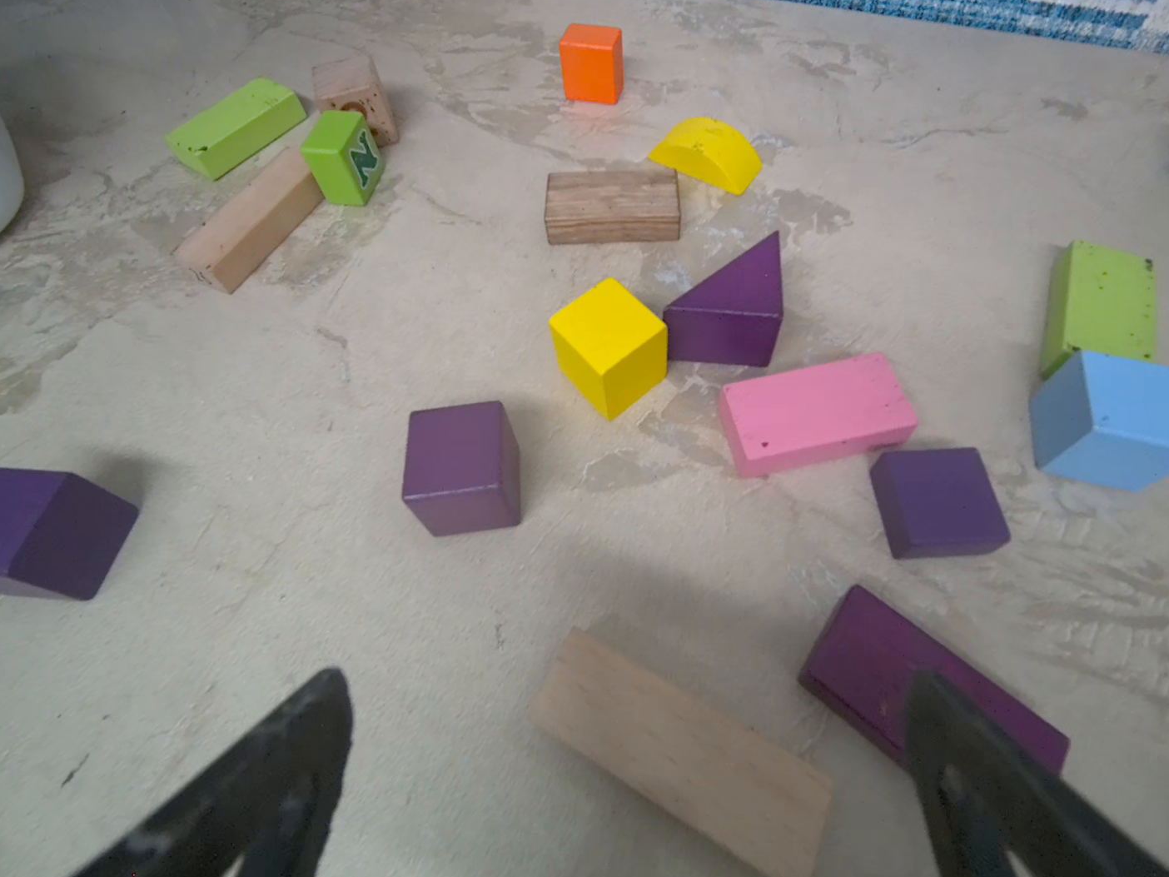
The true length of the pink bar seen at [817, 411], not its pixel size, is 6.4 cm.
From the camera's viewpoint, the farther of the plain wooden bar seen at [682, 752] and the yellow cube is the yellow cube.
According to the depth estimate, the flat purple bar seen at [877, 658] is 15.2 cm from the camera.
